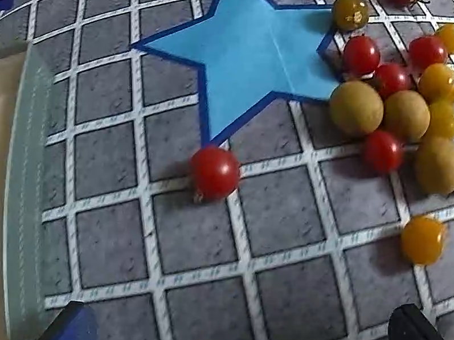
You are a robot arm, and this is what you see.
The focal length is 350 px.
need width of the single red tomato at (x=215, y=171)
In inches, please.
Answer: about 0.8 in
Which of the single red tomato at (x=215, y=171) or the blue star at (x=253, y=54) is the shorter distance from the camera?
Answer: the single red tomato
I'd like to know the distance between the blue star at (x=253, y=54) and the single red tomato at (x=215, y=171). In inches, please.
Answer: about 3.2 in
